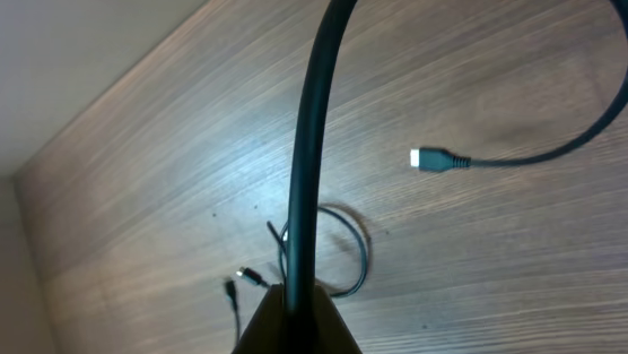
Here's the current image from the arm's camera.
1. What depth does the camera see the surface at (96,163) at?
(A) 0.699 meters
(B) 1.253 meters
A
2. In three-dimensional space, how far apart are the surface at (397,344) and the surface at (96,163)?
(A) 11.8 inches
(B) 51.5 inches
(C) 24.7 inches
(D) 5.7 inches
C
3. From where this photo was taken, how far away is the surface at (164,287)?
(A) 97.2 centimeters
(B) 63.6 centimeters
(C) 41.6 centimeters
B
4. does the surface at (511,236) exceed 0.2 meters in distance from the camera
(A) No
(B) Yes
B
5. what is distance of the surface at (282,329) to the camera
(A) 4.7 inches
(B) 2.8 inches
B
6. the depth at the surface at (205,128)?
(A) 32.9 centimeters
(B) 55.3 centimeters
B
